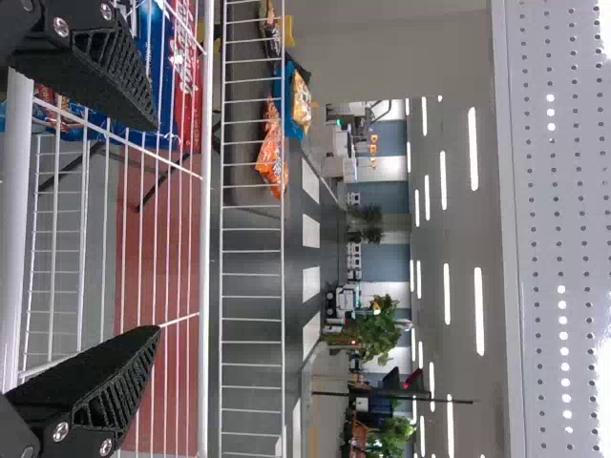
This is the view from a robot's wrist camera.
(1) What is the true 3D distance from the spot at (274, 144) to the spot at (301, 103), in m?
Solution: Approx. 0.293 m
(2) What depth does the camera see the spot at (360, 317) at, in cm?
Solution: Approx. 737.0 cm
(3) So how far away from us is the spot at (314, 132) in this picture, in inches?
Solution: Approx. 244.6 in
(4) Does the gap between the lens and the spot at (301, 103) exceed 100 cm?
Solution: Yes
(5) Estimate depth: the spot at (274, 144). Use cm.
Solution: Approx. 130.3 cm
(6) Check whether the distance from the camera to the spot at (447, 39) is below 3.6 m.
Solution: Yes
